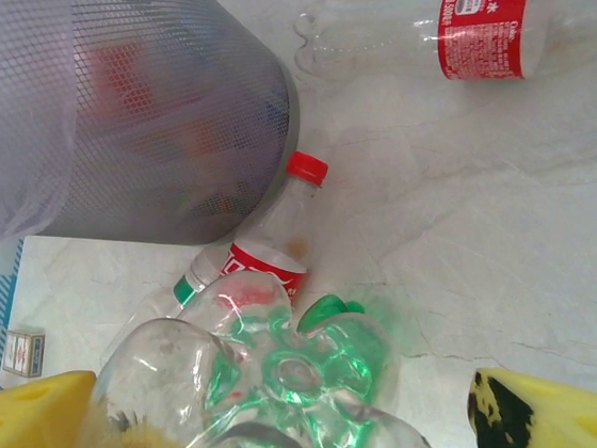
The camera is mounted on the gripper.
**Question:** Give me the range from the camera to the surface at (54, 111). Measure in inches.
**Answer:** 8.6 inches.

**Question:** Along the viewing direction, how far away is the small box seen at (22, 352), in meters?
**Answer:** 0.568 meters.

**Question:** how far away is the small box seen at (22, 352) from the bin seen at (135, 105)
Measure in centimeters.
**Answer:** 49.9 centimeters.

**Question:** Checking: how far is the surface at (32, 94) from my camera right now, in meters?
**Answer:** 0.205 meters.

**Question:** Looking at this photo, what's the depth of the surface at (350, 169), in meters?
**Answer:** 0.337 meters.

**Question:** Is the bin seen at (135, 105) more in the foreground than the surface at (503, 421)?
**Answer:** No.

